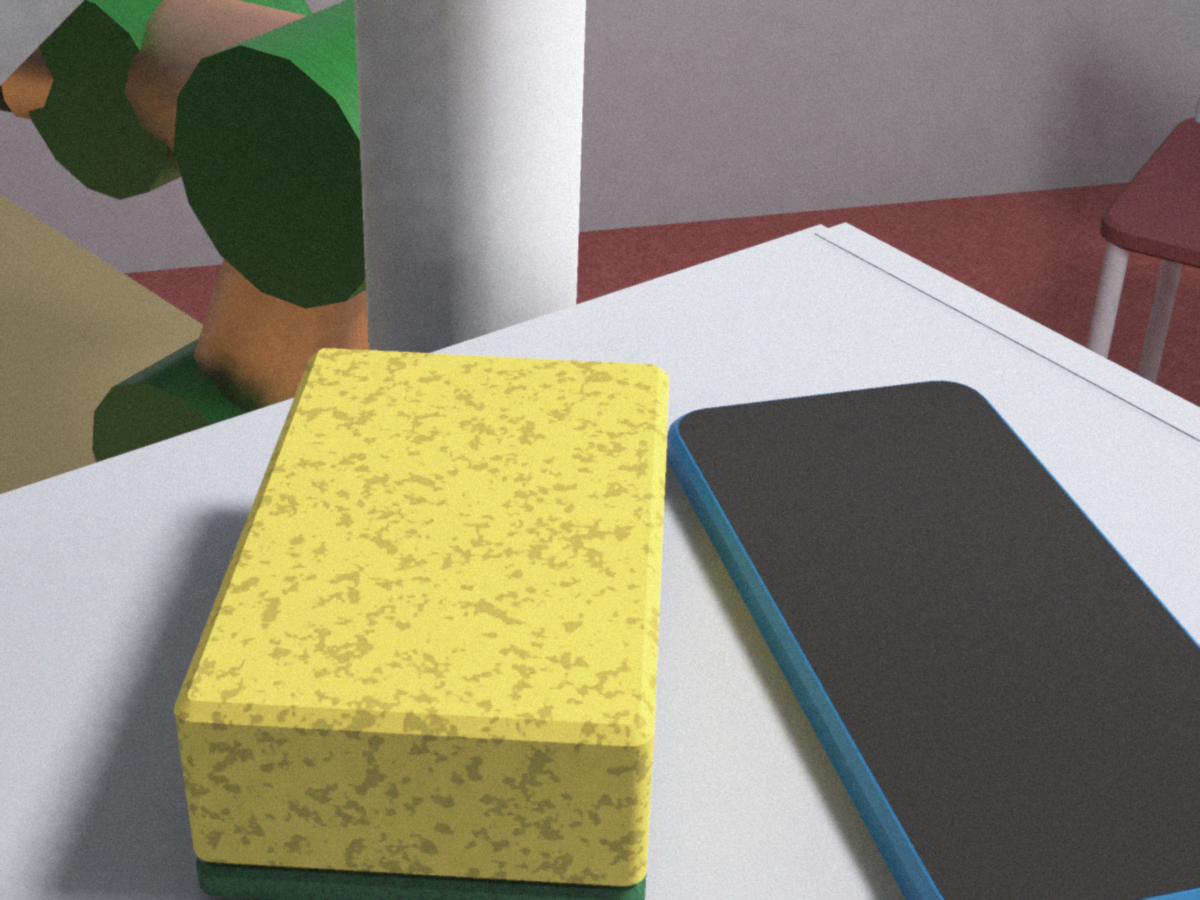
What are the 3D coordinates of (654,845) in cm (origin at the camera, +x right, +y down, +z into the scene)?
(0.8, 6.0, 26.5)

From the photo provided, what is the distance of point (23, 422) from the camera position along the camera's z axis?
0.950 m

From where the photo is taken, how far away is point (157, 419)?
28.33 inches

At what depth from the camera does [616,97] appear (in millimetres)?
2979

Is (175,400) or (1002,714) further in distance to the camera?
(175,400)

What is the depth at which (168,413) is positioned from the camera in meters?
0.714

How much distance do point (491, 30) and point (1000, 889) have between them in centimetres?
22.1

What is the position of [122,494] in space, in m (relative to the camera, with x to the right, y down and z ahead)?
(-0.092, 0.009, 0.339)

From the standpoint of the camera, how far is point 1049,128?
10.598ft

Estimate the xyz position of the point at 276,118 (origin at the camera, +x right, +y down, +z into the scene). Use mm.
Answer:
(-111, -114, 603)

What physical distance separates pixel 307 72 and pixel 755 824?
386 millimetres

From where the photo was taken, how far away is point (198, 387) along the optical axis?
28.00 inches

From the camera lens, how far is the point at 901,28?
304.5cm

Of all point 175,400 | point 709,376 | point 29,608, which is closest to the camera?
point 29,608

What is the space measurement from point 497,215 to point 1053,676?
7.16 inches

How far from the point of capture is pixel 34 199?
9.249 ft

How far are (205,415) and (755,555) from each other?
433 millimetres

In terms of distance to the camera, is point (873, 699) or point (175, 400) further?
point (175, 400)

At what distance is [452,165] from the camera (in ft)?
1.319

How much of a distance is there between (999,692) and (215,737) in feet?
0.413

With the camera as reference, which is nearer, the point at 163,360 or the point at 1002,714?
the point at 1002,714

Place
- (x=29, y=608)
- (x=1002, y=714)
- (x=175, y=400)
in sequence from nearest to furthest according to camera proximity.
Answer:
(x=1002, y=714)
(x=29, y=608)
(x=175, y=400)

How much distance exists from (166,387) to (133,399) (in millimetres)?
21
